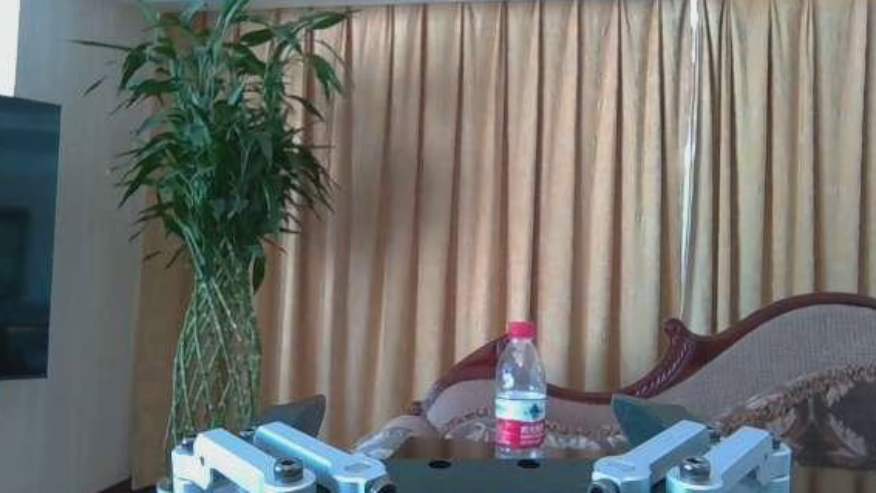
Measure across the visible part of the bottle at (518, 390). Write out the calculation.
True span ~ 6.0 cm
Endpoints: (496, 390), (546, 390)
Span in the image = 546 - 496 = 50 px
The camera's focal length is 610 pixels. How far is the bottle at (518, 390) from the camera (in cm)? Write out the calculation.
Depth = focal length * true span / span in the image = 610 * 6.0 / 50 = 73.2 cm
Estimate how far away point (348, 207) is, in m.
2.805
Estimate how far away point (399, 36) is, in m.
2.802
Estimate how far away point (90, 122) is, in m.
2.568
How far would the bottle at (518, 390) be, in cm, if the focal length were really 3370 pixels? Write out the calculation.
Depth = focal length * true span / span in the image = 3370 * 6.0 / 50 = 404.4 cm
